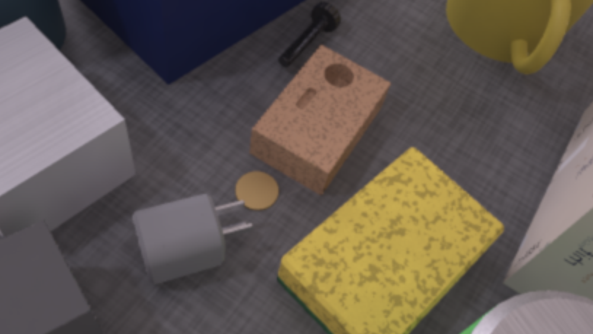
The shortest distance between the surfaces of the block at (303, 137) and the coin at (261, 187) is 0.006 meters.
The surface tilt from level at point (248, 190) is 0°.
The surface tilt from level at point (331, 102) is 0°.
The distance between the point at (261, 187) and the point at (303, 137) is 0.035 meters.
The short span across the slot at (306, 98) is 0.006 meters.
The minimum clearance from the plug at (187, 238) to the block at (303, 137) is 0.038 meters.
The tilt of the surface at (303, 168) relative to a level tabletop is 89°.
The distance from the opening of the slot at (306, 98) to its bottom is 0.003 meters.
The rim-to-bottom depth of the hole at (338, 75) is 0.012 meters.
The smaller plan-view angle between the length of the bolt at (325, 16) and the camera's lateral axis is 56°.
